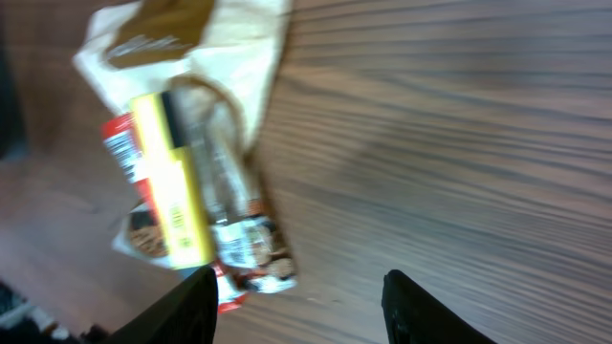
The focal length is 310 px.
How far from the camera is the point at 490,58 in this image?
13.9 centimetres

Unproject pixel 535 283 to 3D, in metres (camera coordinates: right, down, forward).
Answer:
(0.116, 0.057, 0.154)

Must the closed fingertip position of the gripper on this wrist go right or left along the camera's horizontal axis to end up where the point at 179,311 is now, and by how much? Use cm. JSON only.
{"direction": "left", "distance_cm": 2.7}

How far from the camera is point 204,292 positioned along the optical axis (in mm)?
82

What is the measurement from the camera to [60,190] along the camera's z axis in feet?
1.22

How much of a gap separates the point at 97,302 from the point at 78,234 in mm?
99

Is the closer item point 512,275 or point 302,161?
point 512,275

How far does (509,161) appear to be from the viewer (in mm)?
145

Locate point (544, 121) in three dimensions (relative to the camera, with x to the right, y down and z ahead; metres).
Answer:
(0.106, -0.021, 0.135)

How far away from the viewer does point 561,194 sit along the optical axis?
139mm

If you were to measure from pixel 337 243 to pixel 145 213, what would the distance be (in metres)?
0.15

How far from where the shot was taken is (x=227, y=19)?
0.571ft

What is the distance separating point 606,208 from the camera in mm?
133

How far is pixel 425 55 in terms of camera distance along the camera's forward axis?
0.494ft

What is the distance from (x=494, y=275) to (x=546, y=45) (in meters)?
0.11

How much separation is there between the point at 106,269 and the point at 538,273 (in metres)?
0.42

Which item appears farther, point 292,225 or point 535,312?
point 292,225

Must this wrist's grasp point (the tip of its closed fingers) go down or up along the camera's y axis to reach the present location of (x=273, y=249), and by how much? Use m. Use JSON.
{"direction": "down", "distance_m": 0.020}

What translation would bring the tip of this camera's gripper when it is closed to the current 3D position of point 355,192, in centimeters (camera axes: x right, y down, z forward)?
(3.2, -2.2, 9.3)

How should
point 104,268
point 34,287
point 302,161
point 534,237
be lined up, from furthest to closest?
point 34,287
point 104,268
point 302,161
point 534,237

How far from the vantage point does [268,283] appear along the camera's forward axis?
0.22 m

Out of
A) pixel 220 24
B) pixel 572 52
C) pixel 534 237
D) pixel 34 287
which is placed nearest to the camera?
pixel 572 52

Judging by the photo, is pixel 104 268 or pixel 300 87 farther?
pixel 104 268

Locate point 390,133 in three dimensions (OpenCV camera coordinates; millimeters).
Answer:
(47, -20, 168)

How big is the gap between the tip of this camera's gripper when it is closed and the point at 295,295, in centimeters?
15.1

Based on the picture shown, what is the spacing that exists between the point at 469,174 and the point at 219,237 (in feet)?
0.50

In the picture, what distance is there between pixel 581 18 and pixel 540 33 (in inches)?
0.51
